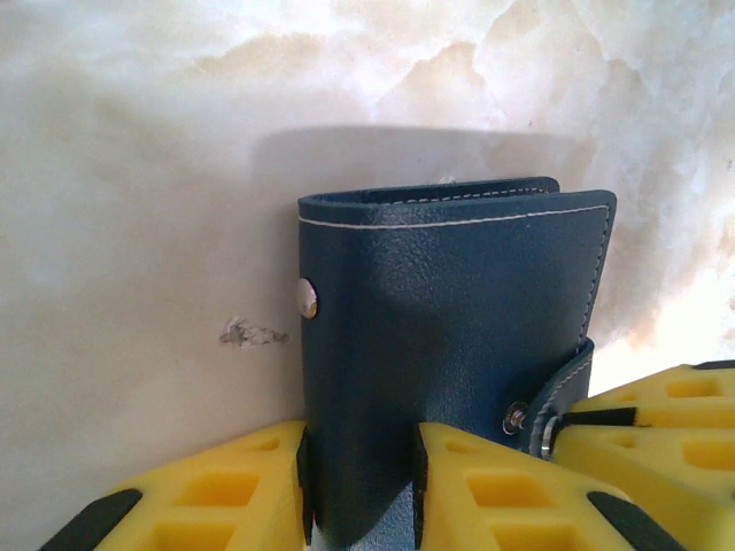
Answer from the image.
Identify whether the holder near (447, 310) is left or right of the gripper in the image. right
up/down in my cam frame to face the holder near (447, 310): up
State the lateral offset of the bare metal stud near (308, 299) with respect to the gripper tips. 0.9 centimetres left
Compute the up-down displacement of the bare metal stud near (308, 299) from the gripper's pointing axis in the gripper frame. 3.7 centimetres up
